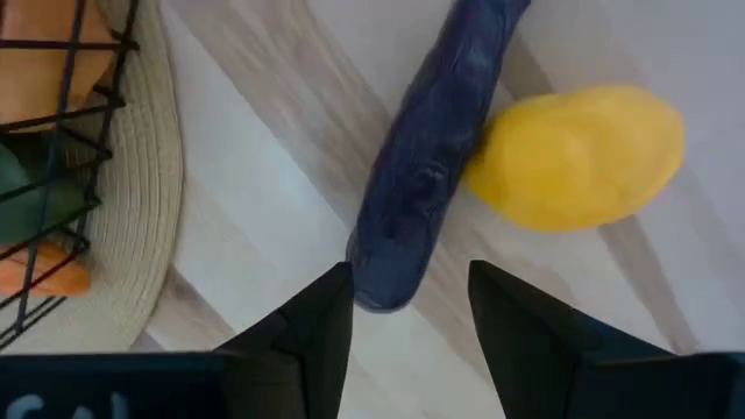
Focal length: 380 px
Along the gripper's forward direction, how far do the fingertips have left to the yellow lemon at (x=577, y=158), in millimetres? about 22 millimetres
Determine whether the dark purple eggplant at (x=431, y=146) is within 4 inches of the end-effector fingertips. yes
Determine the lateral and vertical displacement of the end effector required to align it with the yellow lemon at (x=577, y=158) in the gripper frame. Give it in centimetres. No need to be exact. right by 5 centimetres, up by 3 centimetres
